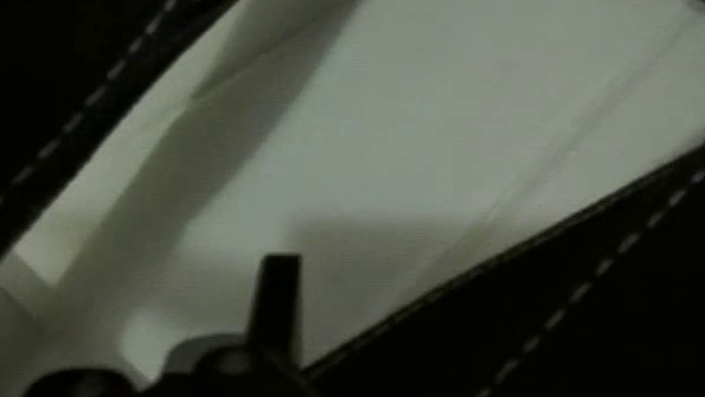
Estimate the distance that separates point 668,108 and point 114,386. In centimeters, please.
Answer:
~22.1 cm.
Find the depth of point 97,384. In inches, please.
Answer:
~4.4 in.
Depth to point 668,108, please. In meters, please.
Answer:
~0.282 m.
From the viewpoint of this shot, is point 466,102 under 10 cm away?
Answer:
No.
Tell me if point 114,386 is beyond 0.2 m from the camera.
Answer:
No.
